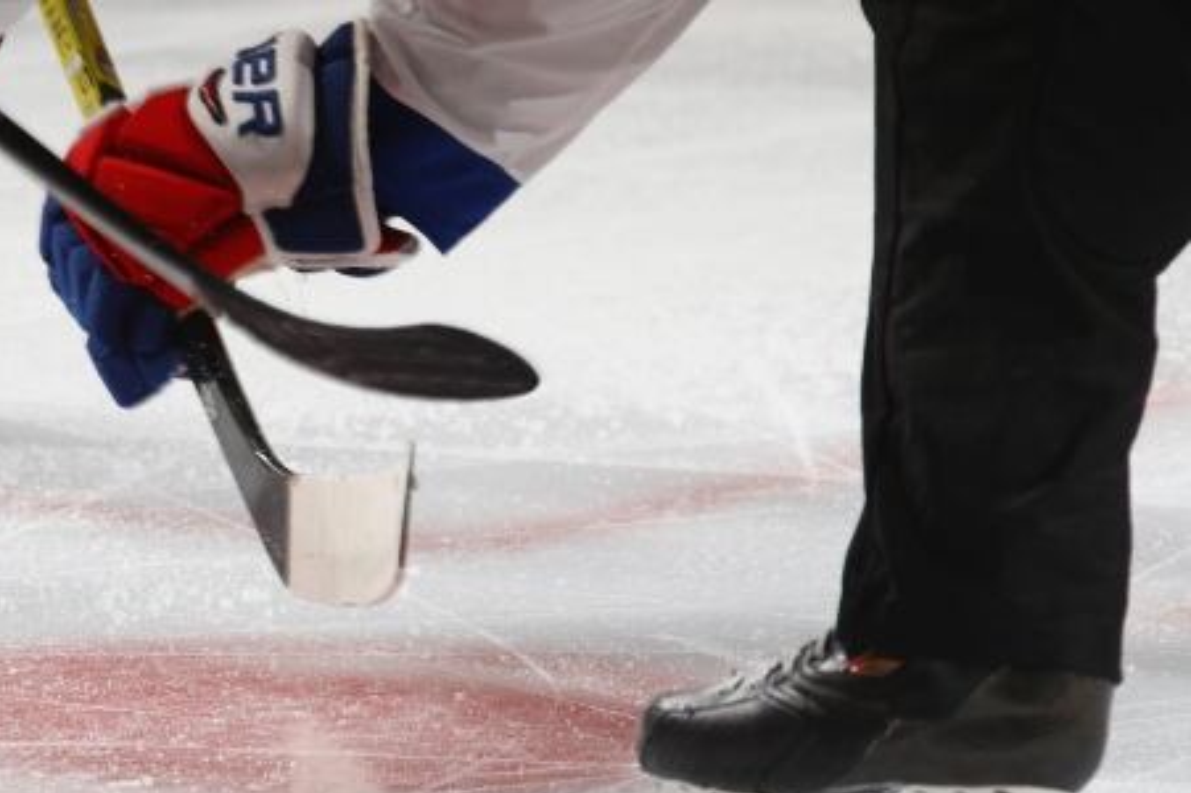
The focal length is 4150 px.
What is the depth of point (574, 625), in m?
2.851
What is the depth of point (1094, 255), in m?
2.263
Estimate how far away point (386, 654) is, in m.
2.793
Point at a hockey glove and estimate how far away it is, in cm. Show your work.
Position in the image: (257, 191)
Opposite edges: (51, 276), (431, 122)
Size in pixels = √((431 - 51)² + (276 - 122)²) = 410 px
Physical size ≈ 28.5 cm
Distance from the camera = focal length · physical size / size in pixels = 4150 · 28.5 / 410 = 288.5 cm
